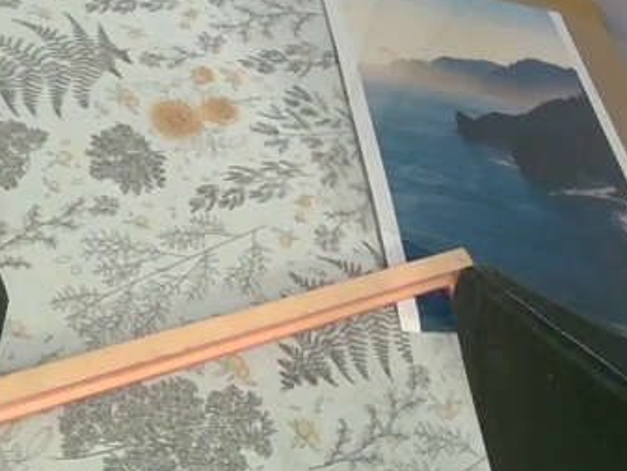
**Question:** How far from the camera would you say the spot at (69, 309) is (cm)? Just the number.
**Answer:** 49.3

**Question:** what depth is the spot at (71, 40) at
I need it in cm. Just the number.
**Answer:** 60.9

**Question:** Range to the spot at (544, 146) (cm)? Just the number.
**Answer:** 76.3

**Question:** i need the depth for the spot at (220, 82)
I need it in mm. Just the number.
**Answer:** 647

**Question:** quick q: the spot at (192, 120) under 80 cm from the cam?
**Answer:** yes

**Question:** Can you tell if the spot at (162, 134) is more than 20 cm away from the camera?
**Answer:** yes

